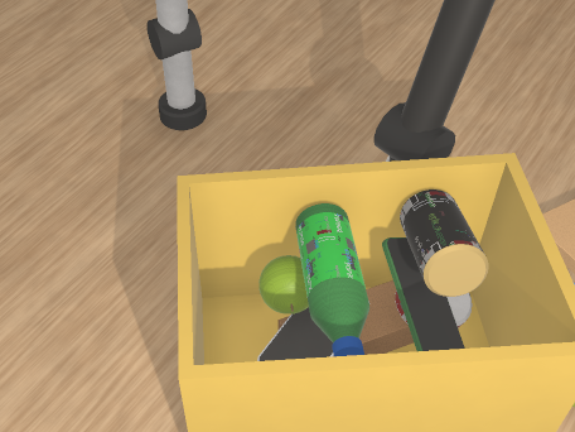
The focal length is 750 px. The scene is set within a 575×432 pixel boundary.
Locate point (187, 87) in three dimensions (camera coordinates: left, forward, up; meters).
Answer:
(0.159, 1.175, 0.203)

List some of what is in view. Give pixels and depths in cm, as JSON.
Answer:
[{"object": "phone", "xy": [420, 302], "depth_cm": 85.8}, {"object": "can", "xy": [443, 244], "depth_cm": 78.1}]

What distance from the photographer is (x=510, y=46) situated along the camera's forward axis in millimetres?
1377

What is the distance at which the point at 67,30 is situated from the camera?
1.408 meters

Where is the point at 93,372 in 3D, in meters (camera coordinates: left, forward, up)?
(0.242, 0.914, -0.195)

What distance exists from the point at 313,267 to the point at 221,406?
7.21 inches

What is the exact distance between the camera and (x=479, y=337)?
961 millimetres

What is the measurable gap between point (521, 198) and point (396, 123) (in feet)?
0.553

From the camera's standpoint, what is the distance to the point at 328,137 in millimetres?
1211

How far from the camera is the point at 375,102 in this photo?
126.9 cm

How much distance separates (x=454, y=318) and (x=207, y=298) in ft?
1.037

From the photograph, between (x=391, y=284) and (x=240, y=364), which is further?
(x=391, y=284)

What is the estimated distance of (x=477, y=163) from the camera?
2.811 feet

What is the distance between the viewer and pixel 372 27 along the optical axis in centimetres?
141.6

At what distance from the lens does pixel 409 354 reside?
0.689 m

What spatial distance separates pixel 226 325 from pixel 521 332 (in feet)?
1.156
